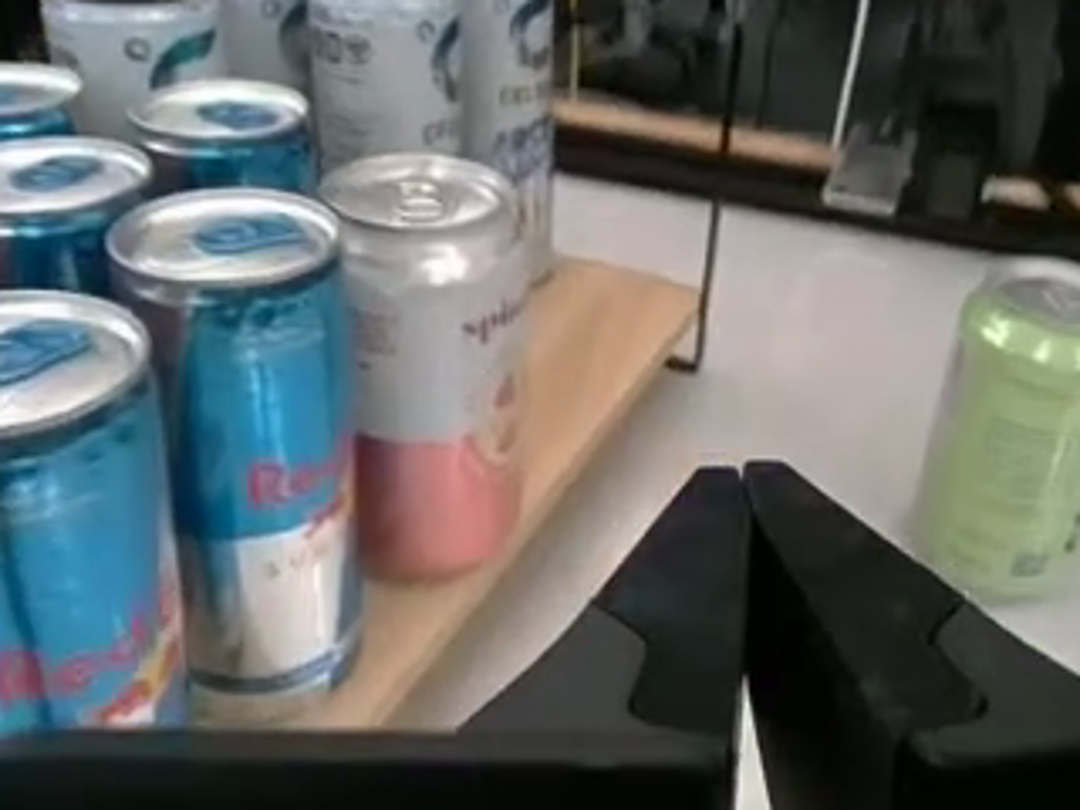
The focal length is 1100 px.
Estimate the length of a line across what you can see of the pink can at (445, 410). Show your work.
Physical size: about 12.8 cm
Endpoints: (417, 152), (463, 568)
Size in the image = sqrt((463 - 417)^2 + (568 - 152)^2) = 419 px
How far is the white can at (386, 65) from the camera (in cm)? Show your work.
Physical size: about 5.4 cm
Endpoints: (311, 68), (456, 63)
Size in the image = sqrt((456 - 311)^2 + (68 - 63)^2) = 145 px
Distance from the camera = focal length * physical size / size in the image = 1100 * 5.4 / 145 = 41.0 cm
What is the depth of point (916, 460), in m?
0.508
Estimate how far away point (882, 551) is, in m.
0.084
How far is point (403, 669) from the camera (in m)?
0.308
